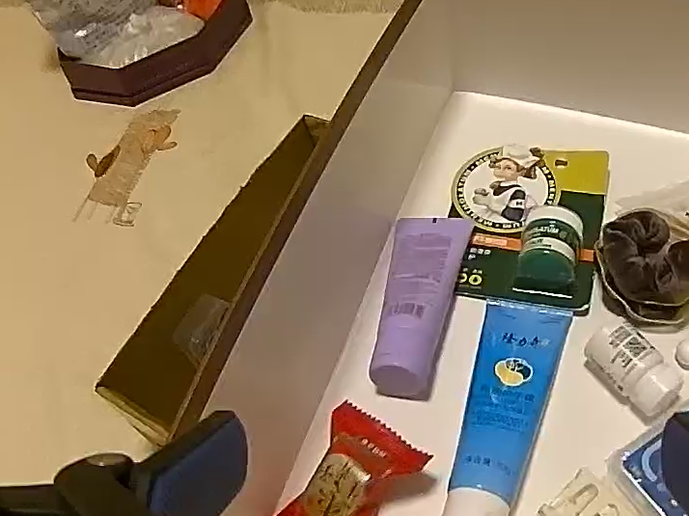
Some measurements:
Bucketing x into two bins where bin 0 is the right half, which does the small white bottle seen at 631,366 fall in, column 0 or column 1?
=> Column 0.
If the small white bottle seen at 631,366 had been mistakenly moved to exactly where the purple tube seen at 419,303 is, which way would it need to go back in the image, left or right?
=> Right.
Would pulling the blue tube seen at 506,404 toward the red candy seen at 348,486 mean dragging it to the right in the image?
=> No.
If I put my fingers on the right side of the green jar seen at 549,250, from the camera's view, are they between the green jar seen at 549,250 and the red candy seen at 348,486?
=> No.
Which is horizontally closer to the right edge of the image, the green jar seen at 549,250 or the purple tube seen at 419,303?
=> The green jar.
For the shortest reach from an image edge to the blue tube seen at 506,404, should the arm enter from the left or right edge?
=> Right.
